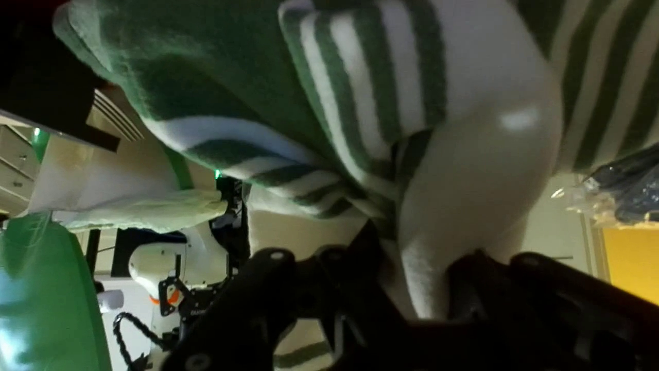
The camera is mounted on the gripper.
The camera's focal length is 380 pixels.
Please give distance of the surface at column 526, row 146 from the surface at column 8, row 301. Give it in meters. Estimated: 0.456 m.
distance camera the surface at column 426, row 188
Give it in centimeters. Estimated at 11.9 cm.
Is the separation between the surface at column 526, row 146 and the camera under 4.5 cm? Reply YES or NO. NO
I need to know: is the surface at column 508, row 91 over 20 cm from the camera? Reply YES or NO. NO
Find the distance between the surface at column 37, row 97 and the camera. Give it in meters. Roughly 0.193 m.
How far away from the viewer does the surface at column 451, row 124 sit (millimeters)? Estimated at 112 mm.
